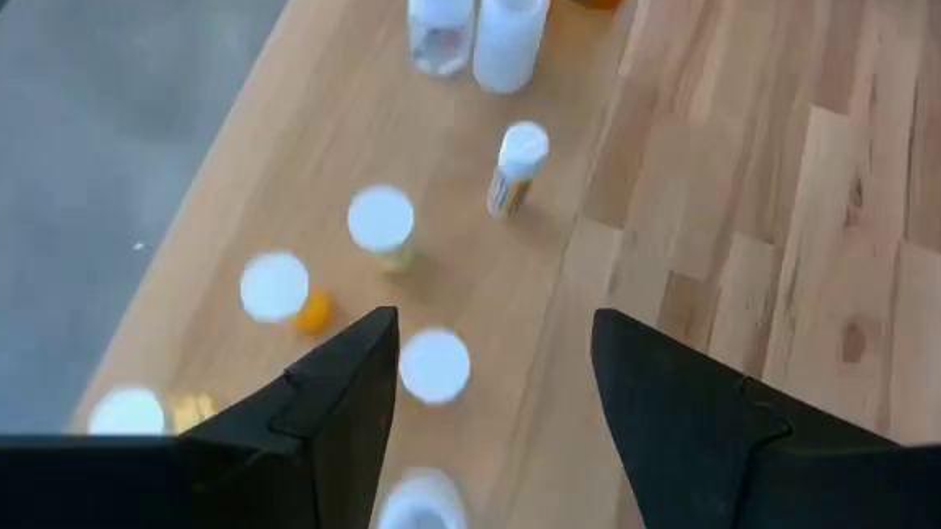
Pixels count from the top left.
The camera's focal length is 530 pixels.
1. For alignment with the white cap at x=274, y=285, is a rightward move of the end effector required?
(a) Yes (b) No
(b) No
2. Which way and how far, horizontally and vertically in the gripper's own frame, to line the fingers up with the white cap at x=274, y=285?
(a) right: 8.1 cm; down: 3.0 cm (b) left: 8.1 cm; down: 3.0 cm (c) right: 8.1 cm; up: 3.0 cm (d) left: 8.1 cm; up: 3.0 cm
(b) left: 8.1 cm; down: 3.0 cm
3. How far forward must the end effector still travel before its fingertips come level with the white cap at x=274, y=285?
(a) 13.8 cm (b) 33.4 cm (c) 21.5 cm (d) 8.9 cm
(d) 8.9 cm
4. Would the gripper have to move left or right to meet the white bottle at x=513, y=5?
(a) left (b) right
(b) right
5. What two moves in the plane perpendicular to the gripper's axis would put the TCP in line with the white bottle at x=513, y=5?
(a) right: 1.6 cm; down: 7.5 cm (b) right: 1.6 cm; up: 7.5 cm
(b) right: 1.6 cm; up: 7.5 cm
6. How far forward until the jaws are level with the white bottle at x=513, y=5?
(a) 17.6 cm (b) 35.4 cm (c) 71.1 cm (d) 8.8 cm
(a) 17.6 cm
